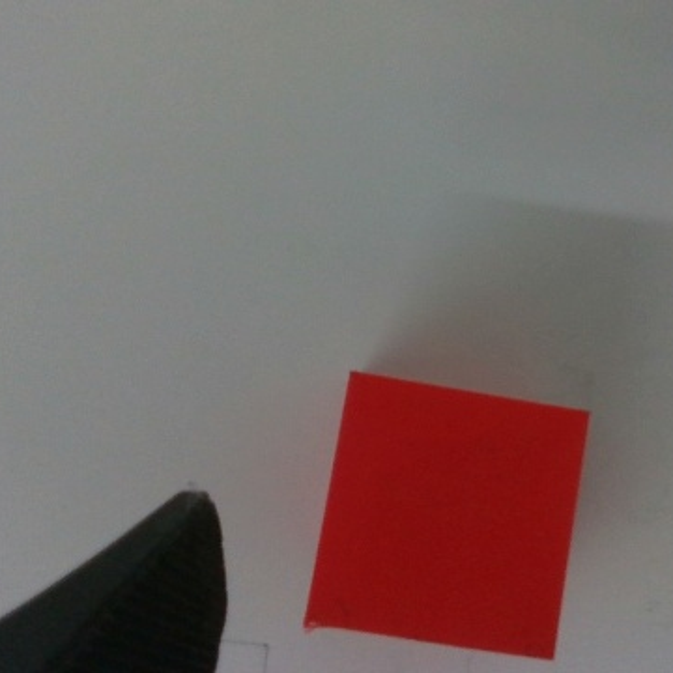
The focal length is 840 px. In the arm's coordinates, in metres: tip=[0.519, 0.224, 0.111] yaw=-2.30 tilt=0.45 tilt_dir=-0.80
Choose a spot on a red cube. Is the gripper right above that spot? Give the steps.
Red cube: at (447, 513)
Spot straight below the gripper: (456, 517)
Error right in the image ≈ -0.002 m
Error up in the image ≈ 0.001 m
Image right, in the arm's axes = (cos(yaw), sin(yaw)) = (cos(-2.30), sin(-2.30)) = (-0.666, -0.746)
Image up, in the arm's axes = (-sin(yaw), cos(yaw)) = (0.746, -0.666)
Move = error right * image right + error up * image up = -0.002 * (-0.666, -0.746) + 0.001 * (0.746, -0.666) = (0.002, 0.001) m
New position = tip + move = (0.519, 0.224) + (0.002, 0.001) = (0.521, 0.225) m
Length of the move = sqrt(0.002^2 + 0.001^2) = 0.002 m
Lined up (within 0.02 m)? 0.002 < 0.02, so yes
